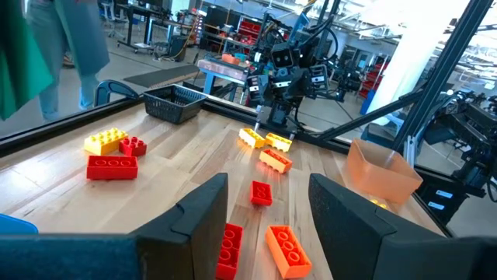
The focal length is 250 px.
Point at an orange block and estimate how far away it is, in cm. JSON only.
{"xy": [293, 264], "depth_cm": 28.8}
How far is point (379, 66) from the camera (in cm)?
392.9
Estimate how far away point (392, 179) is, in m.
0.534
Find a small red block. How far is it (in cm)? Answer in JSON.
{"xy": [261, 198], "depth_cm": 39.4}
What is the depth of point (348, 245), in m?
0.076
